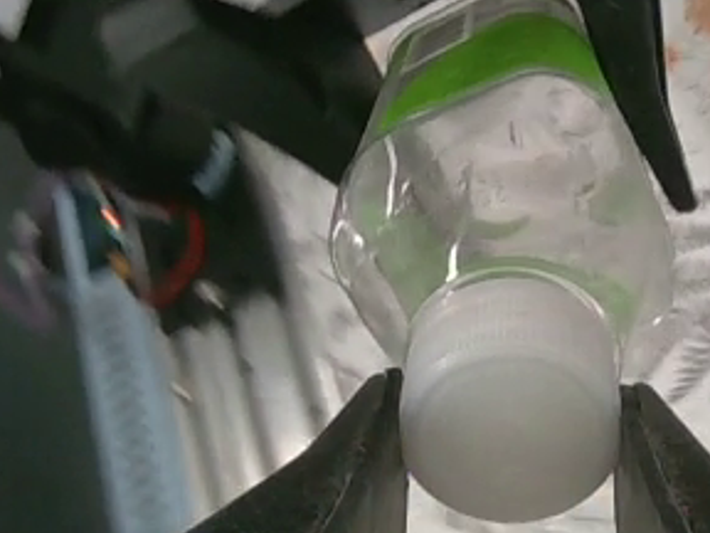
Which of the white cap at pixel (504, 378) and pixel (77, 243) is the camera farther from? pixel (77, 243)
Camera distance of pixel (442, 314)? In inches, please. ~5.5 in
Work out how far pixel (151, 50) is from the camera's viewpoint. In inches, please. ~7.3 in
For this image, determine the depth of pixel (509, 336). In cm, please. ~13.1 cm
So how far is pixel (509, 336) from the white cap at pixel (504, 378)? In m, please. ~0.006 m
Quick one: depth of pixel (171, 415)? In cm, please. ~51.8 cm
